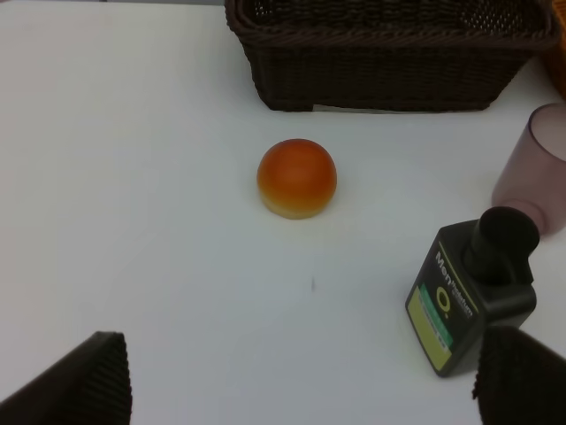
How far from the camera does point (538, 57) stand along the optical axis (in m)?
0.59

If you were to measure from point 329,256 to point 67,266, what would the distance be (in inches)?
7.98

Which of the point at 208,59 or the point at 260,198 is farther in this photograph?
the point at 208,59

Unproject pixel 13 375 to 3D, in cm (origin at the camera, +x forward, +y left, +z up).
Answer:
(36.1, 18.3, -10.7)

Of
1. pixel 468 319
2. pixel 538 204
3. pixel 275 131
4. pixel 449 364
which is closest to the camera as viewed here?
pixel 468 319

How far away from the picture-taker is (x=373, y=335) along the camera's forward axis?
0.39 m

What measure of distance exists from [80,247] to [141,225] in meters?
0.05

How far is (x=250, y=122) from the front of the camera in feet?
1.71

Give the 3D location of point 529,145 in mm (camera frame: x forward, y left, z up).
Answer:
(390, -174, 50)

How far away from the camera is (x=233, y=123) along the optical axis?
51.8cm

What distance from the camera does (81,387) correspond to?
0.313 feet

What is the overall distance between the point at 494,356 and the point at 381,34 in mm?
370

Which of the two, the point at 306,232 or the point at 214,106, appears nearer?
the point at 306,232

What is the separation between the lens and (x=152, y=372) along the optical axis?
1.204 feet

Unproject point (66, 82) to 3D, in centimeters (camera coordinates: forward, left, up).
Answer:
(54.1, 22.1, 13.2)

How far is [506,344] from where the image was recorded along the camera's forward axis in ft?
0.33

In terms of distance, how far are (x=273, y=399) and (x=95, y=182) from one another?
242mm

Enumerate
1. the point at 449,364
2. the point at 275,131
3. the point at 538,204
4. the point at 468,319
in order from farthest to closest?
the point at 275,131 → the point at 538,204 → the point at 449,364 → the point at 468,319

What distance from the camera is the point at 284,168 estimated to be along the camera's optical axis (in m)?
0.42

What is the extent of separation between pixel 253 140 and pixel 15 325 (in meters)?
0.25

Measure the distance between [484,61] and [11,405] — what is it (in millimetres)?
458

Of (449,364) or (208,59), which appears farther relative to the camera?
(208,59)

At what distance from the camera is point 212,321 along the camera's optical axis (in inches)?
15.42
